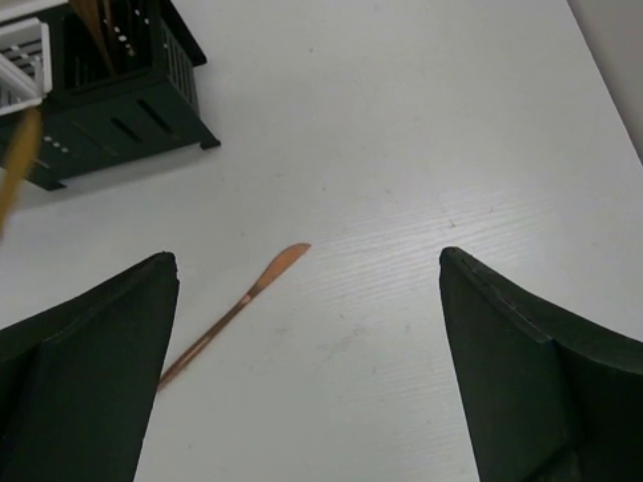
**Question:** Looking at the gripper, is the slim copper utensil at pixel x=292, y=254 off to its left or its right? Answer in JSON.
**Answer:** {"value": "left"}

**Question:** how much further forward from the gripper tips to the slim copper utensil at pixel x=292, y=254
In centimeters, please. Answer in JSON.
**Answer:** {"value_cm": 18.6}

